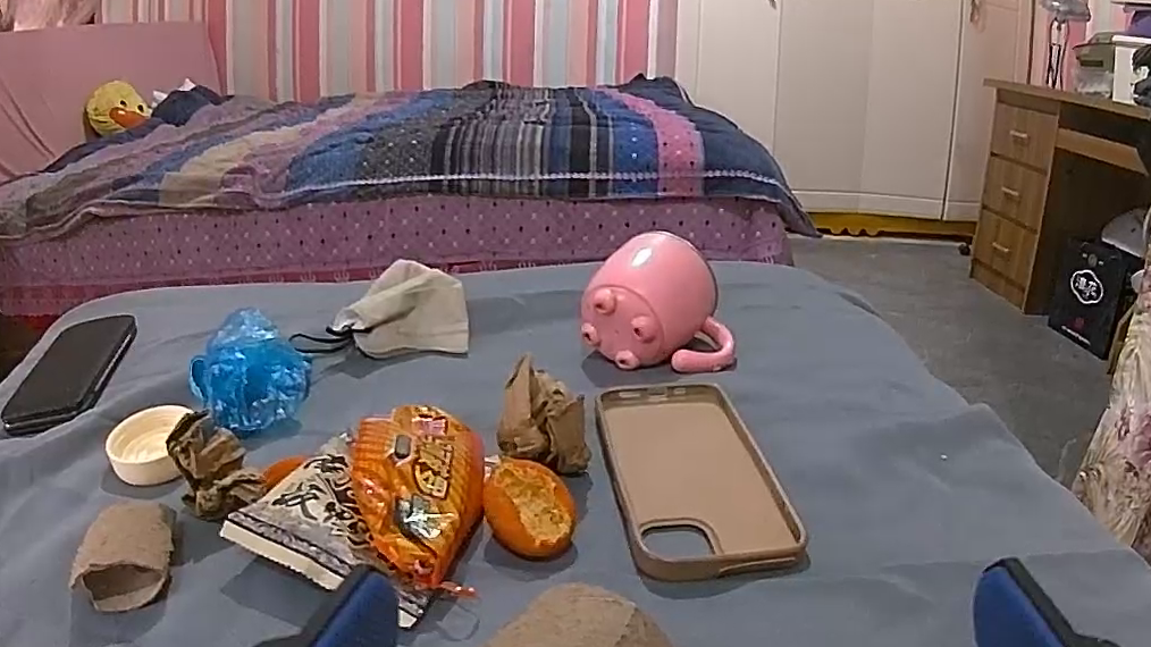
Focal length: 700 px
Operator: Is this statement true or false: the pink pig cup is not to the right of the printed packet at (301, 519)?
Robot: false
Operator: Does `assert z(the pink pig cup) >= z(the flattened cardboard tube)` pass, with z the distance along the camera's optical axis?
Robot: yes
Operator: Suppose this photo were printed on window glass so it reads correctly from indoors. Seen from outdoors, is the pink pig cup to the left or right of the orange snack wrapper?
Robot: left
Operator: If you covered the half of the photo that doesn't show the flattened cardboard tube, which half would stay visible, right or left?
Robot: left
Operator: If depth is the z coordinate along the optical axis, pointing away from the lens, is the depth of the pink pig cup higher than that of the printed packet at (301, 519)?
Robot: yes
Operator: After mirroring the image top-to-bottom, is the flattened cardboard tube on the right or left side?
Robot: left
